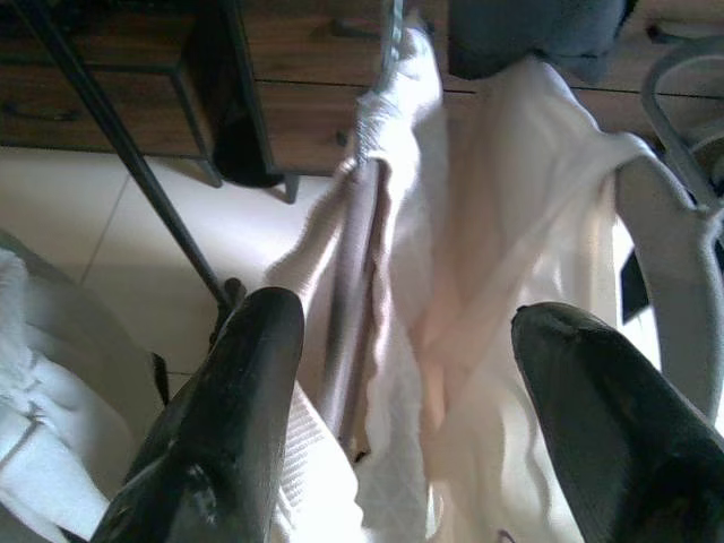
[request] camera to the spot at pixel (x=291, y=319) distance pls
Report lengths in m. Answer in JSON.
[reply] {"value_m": 0.091}
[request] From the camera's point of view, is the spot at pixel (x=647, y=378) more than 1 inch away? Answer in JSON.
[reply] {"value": true}
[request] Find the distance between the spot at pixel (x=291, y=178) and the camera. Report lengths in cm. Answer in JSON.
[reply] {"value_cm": 91.6}
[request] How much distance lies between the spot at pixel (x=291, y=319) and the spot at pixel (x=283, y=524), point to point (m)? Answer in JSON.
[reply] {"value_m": 0.042}
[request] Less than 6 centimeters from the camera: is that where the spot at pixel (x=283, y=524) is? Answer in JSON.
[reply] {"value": false}
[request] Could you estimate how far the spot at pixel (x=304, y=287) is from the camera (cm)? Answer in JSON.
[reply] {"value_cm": 10.5}
